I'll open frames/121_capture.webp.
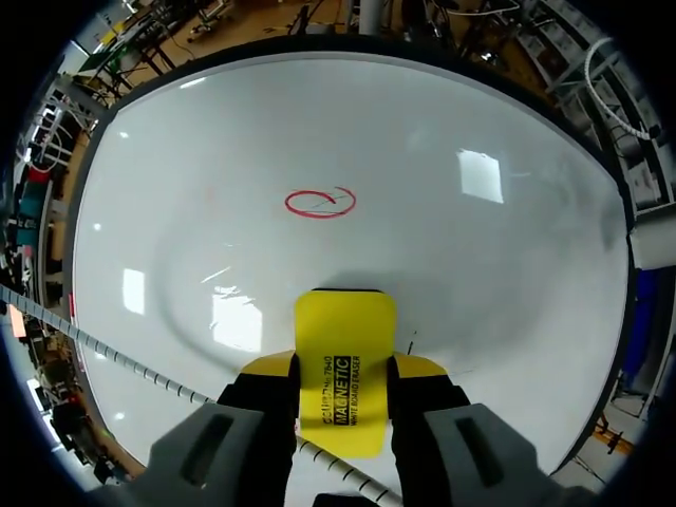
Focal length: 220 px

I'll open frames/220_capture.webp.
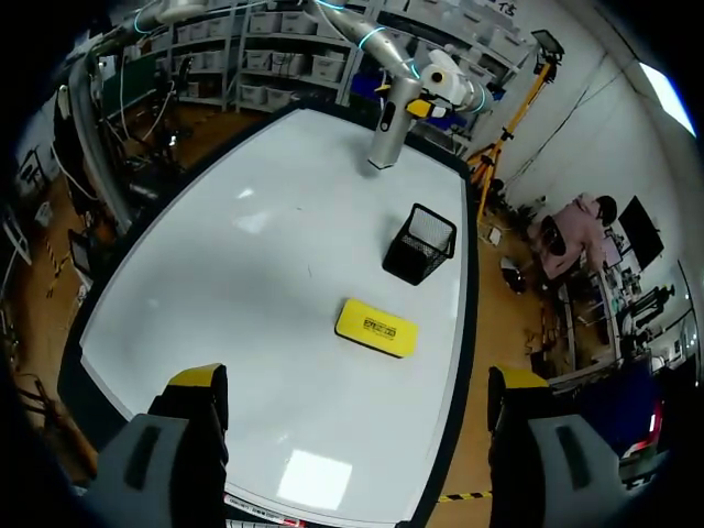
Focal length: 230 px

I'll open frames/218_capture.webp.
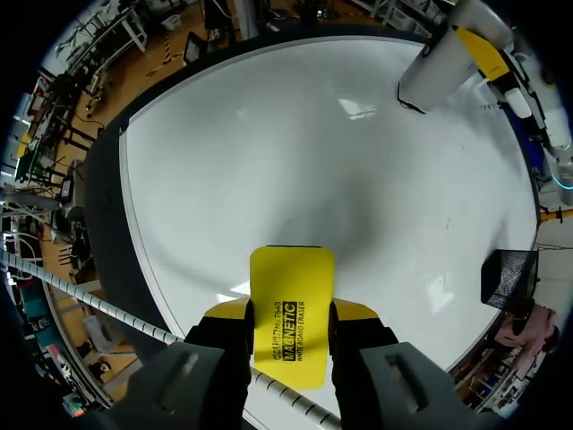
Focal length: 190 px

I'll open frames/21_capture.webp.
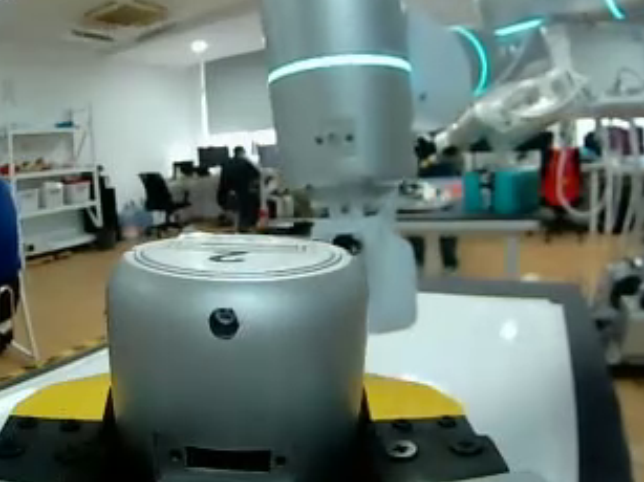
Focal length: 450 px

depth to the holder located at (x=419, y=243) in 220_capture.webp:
31 centimeters
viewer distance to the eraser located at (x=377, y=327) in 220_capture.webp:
30 centimeters
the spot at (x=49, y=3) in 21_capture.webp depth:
307 centimeters
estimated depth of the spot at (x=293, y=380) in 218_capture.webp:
9 centimeters
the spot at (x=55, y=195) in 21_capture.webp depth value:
432 centimeters
